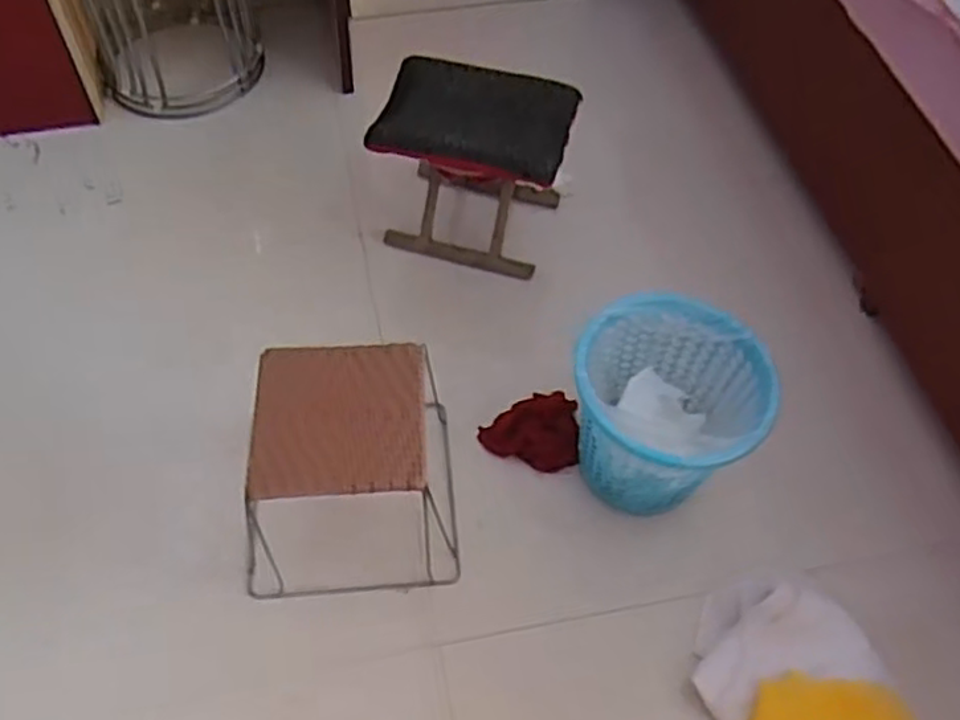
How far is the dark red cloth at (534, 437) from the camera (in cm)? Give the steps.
Edge pixels: (476, 432), (579, 432)
True span ~ 16.4 cm
Span in pixels = 579 - 476 = 103 px
Focal length ~ 830 px
Distance = focal length * true span / span in pixels = 830 * 16.4 / 103 = 132.2 cm
